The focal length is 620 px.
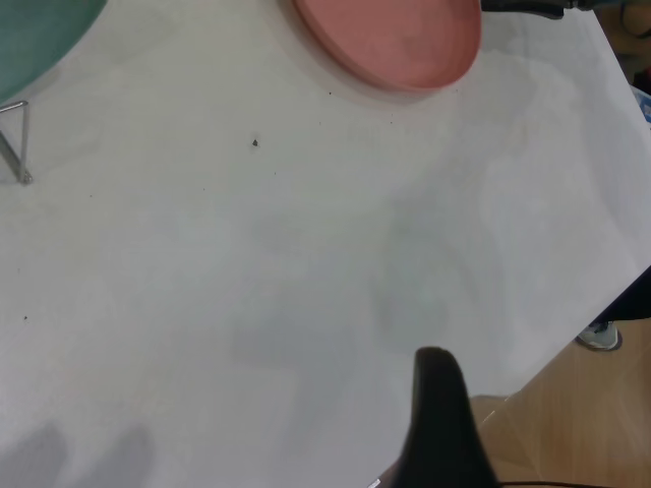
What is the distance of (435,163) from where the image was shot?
0.510m

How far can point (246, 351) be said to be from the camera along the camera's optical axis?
0.380m

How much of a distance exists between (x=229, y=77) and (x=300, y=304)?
16.0cm

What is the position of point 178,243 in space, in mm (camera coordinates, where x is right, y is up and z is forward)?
(-92, 5, 373)

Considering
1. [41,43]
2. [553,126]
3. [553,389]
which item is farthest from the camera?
[553,389]

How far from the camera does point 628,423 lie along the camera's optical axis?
60.40 inches

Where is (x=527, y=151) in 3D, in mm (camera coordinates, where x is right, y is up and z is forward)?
(181, 92, 580)

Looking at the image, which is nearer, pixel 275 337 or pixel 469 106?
pixel 275 337

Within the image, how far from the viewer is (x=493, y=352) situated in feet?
1.619

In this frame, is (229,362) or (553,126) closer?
(229,362)

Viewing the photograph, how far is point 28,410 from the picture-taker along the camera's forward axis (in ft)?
1.031

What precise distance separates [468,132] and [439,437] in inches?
18.81

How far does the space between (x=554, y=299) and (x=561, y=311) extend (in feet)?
0.041

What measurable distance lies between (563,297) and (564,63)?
25.7 cm

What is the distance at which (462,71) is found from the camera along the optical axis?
0.522m

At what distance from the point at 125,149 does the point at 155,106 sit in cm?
3.6

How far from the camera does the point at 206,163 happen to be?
0.396 m

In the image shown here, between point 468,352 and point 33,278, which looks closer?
point 33,278

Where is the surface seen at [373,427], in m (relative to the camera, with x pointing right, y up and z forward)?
(0.028, -0.118, 0.417)

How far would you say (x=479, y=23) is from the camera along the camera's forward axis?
0.554 meters

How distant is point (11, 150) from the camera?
0.335 metres

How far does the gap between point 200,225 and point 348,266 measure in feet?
0.359

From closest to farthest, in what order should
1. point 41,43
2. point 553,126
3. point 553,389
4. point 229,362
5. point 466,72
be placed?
1. point 41,43
2. point 229,362
3. point 466,72
4. point 553,126
5. point 553,389
